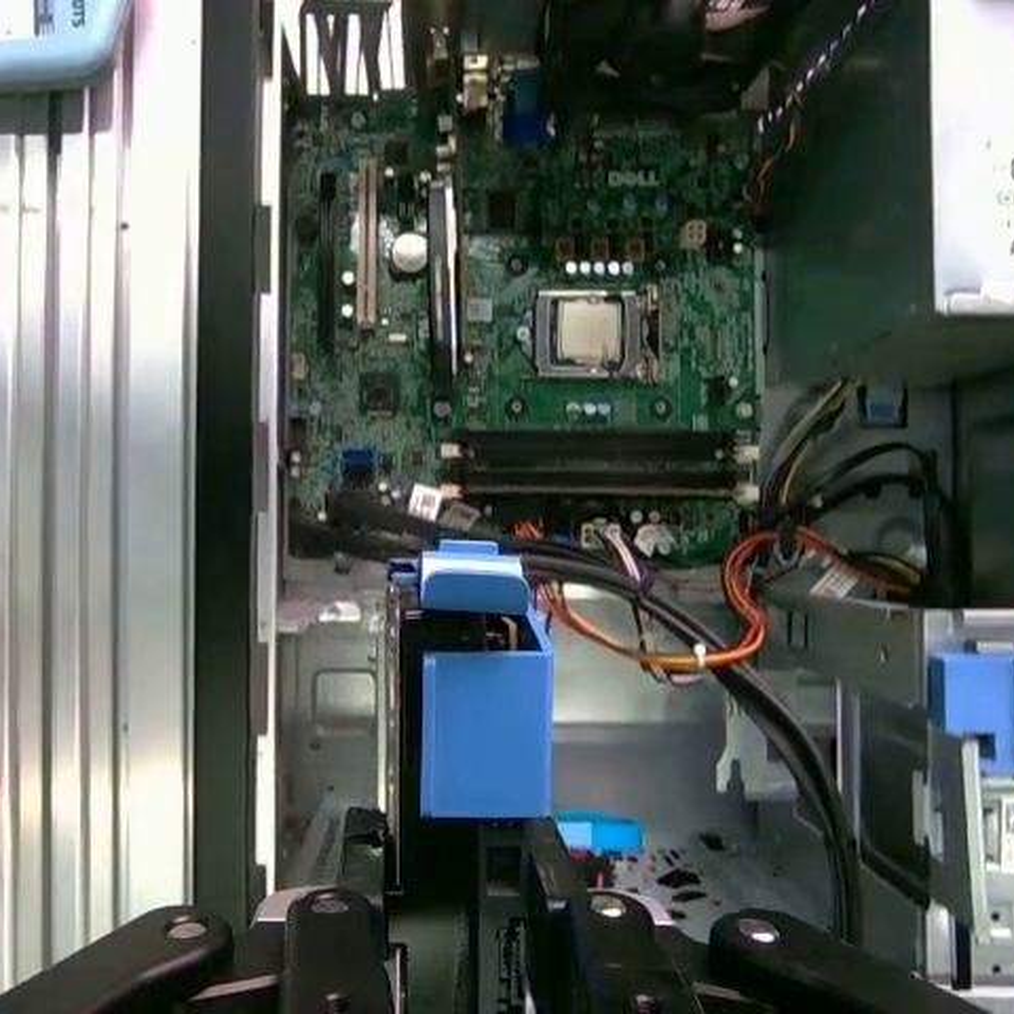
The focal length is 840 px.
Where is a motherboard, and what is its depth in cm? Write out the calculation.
Pixel: (520, 343)
Endpoints: (521, 85), (521, 520)
Apparent span = 520 - 85 = 435 px
Actual span ~ 21.5 cm
Distance from the camera = focal length * actual span / apparent span = 840 * 21.5 / 435 = 41.5 cm
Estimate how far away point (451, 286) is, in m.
0.370
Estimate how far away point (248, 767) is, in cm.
28.0
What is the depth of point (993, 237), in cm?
29.1
